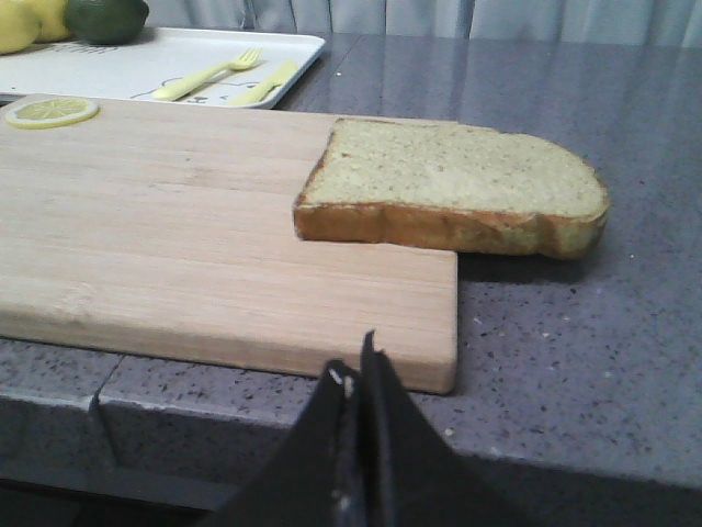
Question: If the camera image is displayed rotated a half-turn, which side, left or right, would the bread at column 442, row 186 be on relative to the lemon at column 52, row 112?
(A) right (B) left
Answer: (B) left

Question: If this camera image were flipped horizontally twice, which side of the lemon at column 52, row 112 would the bread at column 442, row 186 be on: left or right?
(A) left (B) right
Answer: (B) right

